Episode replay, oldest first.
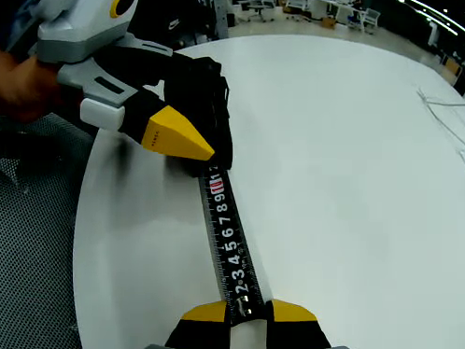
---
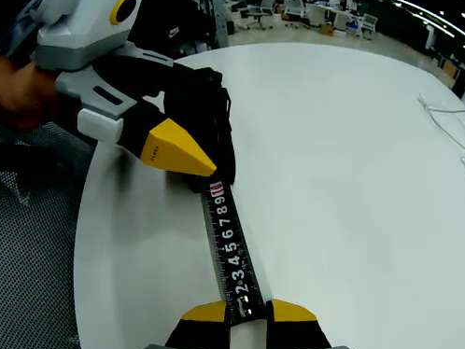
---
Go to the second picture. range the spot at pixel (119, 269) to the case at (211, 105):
156 mm
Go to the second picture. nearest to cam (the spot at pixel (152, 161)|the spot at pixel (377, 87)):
The spot at pixel (152, 161)
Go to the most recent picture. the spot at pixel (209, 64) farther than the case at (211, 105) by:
191 mm
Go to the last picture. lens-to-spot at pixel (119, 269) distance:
135 mm
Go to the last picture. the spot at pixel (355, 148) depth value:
184 mm
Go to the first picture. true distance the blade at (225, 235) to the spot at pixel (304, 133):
134 mm
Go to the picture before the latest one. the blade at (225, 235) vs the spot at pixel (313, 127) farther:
The spot at pixel (313, 127)
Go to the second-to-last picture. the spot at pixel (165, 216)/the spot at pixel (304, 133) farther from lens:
The spot at pixel (304, 133)
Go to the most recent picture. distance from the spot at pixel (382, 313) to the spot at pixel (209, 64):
436 mm
